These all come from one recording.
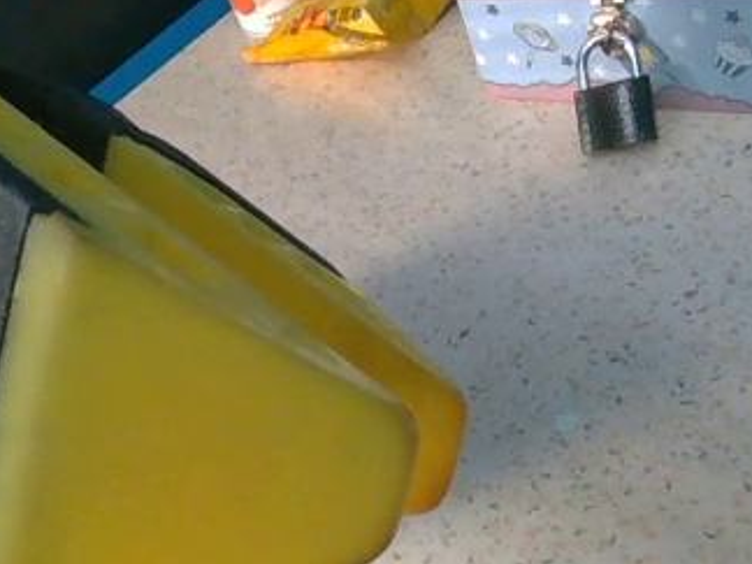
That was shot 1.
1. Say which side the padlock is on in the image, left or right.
right
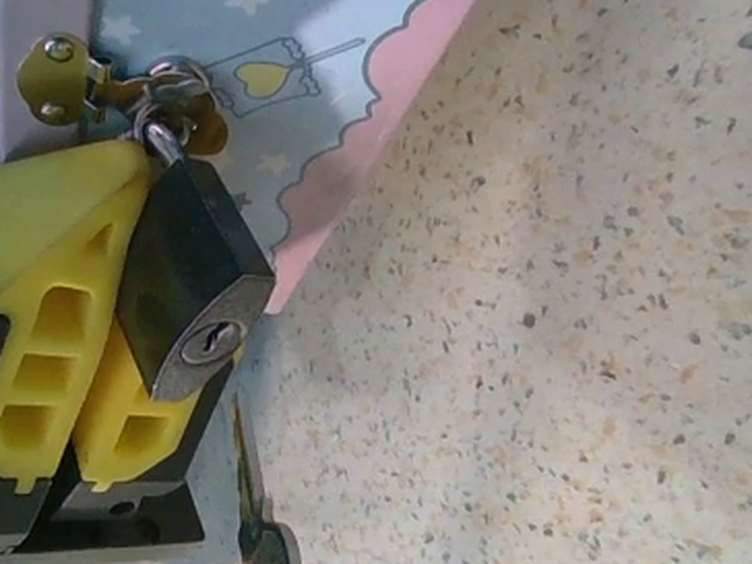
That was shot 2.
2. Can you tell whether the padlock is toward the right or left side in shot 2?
left
